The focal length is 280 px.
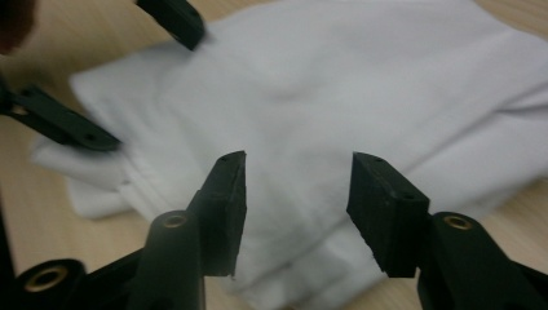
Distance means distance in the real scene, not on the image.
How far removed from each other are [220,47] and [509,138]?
190mm

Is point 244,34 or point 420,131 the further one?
point 244,34

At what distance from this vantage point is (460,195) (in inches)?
5.65

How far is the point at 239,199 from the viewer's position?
8.7 cm

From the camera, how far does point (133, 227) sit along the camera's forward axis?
0.477ft

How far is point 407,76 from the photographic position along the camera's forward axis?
18.0 cm

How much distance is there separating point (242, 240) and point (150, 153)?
74 millimetres

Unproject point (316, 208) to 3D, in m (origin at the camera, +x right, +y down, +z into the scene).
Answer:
(0.022, 0.028, 0.144)

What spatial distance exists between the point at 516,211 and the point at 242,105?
0.157m

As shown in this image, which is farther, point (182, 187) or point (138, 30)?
point (138, 30)

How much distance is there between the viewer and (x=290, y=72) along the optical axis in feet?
0.614

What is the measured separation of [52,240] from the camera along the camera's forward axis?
14.4cm

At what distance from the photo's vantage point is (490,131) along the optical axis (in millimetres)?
160

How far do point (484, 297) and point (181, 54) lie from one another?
206mm

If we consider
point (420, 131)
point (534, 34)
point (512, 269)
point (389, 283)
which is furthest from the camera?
point (534, 34)

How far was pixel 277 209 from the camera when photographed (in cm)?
14.4

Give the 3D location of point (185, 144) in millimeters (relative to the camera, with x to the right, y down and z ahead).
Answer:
(-51, -6, 164)

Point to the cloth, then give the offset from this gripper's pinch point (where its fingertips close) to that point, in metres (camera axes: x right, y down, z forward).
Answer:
[362,83], offset (0.048, -0.052, 0.067)
